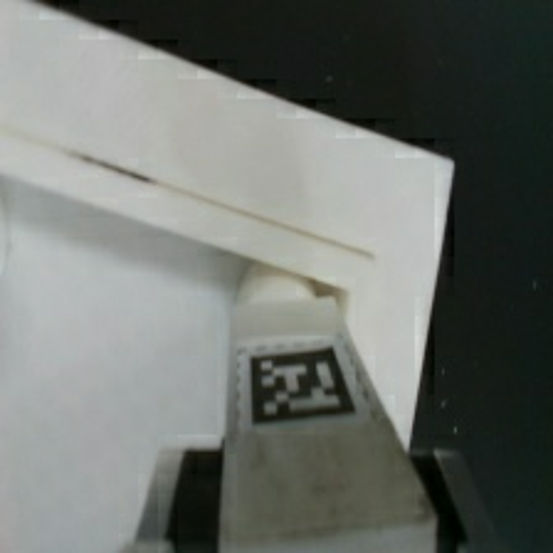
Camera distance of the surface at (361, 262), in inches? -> 4.9 inches or so.
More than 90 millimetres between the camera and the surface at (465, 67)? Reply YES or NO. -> YES
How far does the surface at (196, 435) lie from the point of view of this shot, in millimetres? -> 156 millimetres.
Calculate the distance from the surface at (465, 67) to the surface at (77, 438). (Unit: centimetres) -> Best guess: 16.8 centimetres.
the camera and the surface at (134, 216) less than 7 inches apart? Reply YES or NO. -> YES
